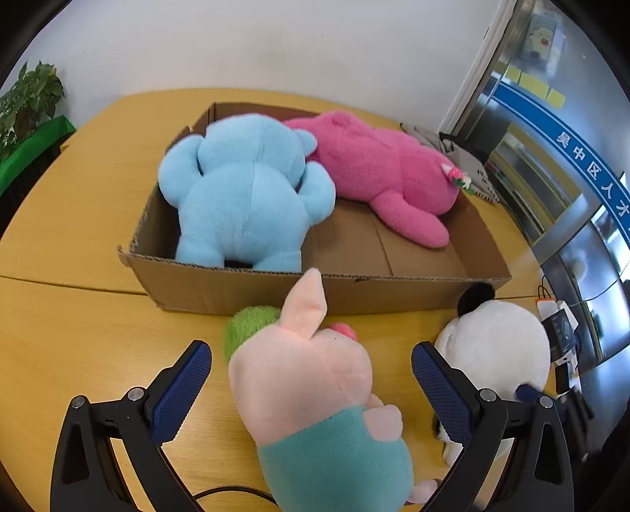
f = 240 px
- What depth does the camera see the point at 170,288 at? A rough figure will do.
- around 16cm
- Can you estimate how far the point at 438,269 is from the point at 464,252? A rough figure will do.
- around 8cm
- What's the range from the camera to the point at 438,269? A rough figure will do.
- around 33cm
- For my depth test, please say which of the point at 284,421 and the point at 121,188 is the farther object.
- the point at 121,188
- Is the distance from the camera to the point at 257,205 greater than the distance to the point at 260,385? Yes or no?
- yes
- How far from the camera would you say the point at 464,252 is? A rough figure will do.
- around 35cm
